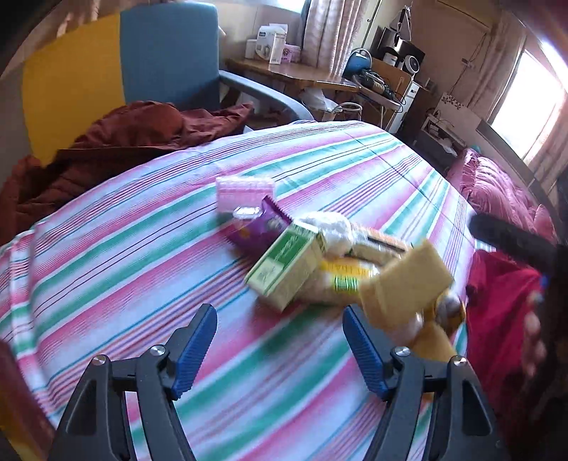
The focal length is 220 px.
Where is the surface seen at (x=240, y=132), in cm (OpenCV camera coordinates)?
(-8.9, -27.1, 45.5)

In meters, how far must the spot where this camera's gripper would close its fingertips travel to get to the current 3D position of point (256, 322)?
0.061

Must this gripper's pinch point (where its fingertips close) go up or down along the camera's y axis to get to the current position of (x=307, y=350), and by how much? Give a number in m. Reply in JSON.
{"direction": "down", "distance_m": 0.055}

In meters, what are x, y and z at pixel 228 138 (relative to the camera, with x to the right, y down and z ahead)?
(-0.086, -0.187, 0.333)

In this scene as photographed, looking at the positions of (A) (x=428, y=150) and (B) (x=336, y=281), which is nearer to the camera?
(B) (x=336, y=281)

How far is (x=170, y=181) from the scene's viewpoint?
0.252m

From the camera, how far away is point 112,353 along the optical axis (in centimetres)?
13.0

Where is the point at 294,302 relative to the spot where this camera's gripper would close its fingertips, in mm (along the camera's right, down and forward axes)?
(14, 16, 67)

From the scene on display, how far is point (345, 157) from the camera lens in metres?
0.372

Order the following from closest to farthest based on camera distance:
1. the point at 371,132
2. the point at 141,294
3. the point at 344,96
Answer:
the point at 141,294 → the point at 371,132 → the point at 344,96

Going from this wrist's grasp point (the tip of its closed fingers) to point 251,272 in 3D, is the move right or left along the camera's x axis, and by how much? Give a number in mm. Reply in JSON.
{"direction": "left", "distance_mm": 22}

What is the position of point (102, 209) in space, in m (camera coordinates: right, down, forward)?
(-0.222, -0.049, 0.206)

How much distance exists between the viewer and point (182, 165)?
0.274 metres

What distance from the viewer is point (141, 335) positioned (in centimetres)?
14.8

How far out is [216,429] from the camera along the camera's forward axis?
11.9 centimetres

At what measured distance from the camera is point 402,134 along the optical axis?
2044 mm

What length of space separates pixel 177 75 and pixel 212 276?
30.28 inches

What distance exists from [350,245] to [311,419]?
0.168 metres

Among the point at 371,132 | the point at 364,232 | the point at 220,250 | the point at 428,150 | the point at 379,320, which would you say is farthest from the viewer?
the point at 428,150

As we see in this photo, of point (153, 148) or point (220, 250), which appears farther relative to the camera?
point (153, 148)

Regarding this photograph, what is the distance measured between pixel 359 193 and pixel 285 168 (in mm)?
119

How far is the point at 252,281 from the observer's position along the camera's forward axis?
0.172m

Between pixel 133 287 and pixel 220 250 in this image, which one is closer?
pixel 133 287

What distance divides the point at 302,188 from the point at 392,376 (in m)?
0.265

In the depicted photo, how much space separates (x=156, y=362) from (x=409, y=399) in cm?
9.0

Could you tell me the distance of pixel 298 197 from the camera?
0.281m

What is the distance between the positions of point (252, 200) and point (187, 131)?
26.2 cm
